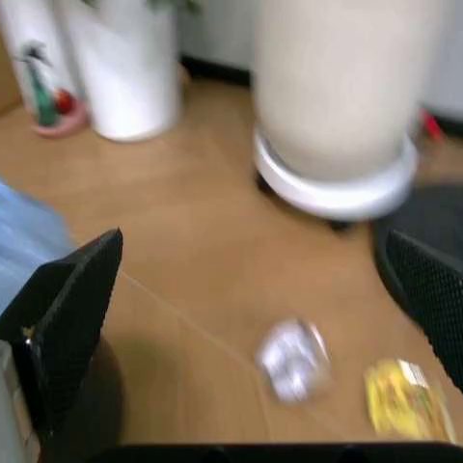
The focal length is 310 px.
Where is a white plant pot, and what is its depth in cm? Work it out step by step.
Position in the image: (123, 39)
Edge pixels: (80, 71), (176, 64)
Apparent span = √((176 − 80)² + (71 − 64)²) = 96 px
Physical span ≈ 32.5 cm
Depth = focal length × physical span / apparent span = 310 × 32.5 / 96 = 104.9 cm
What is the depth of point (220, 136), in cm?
110.5
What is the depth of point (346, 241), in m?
0.759
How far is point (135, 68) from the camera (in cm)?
101.2
